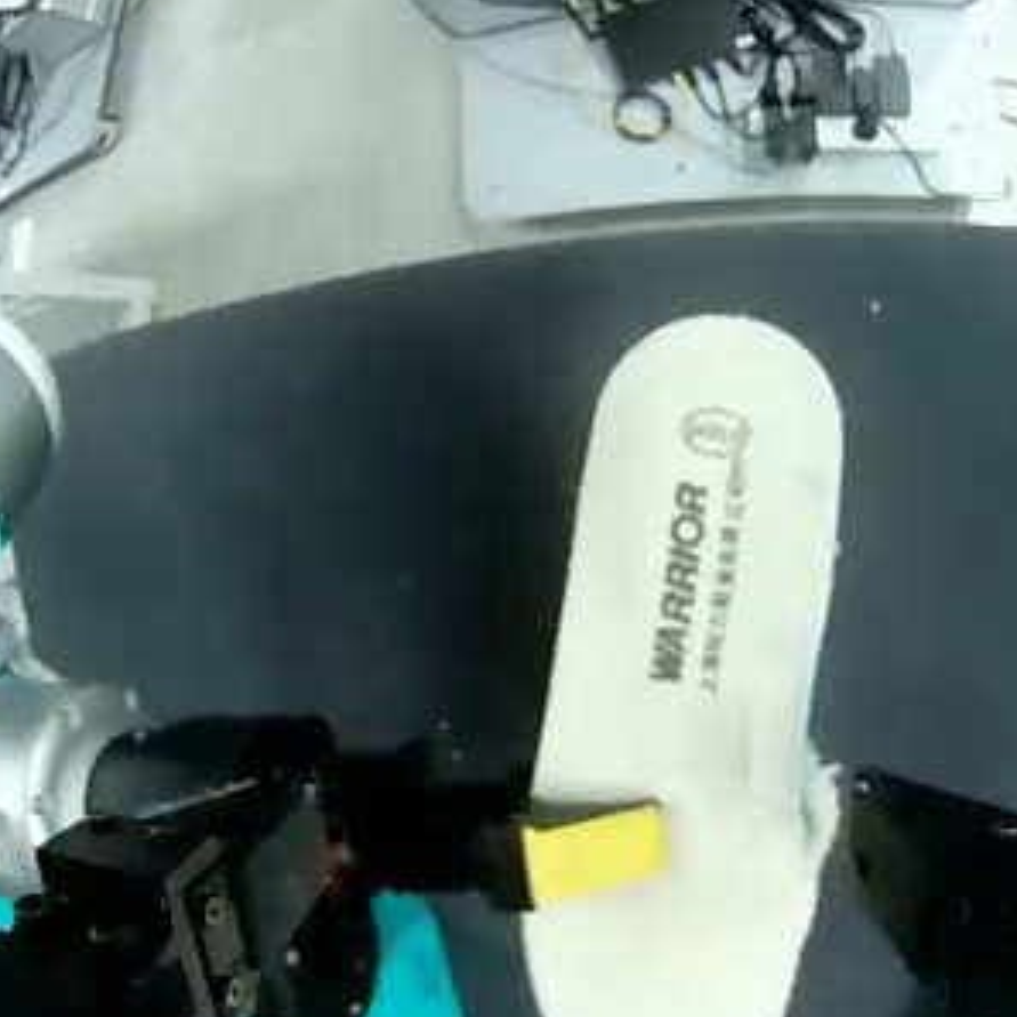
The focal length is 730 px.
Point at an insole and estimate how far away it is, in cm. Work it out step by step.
Position in the image: (686, 689)
Opposite edges: (545, 703), (805, 722)
Apparent span = sqrt((805 - 545)^2 + (722 - 703)^2) = 261 px
Real span: about 6.9 cm
Depth = focal length * real span / apparent span = 730 * 6.9 / 261 = 19.3 cm
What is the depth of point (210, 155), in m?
1.196
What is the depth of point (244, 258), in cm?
120.7
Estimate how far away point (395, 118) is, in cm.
107.6
